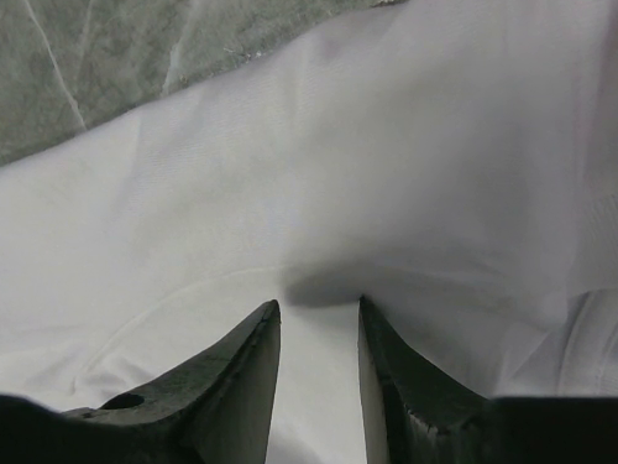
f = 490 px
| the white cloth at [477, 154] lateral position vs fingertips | 3.8 cm to the right |
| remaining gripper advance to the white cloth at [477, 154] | 0.9 cm |
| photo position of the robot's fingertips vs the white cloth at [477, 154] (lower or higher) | lower |
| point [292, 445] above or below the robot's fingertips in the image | below |
